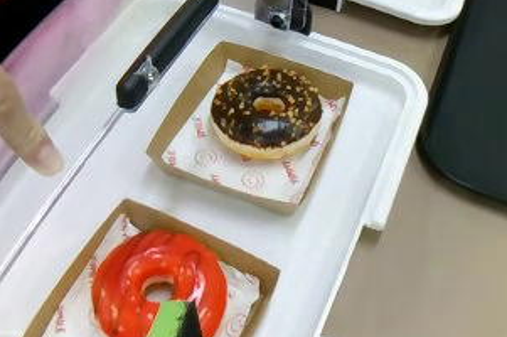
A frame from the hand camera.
A gripper closing on the donut located at (x=266, y=108) needs an opening of about 9.2 centimeters.
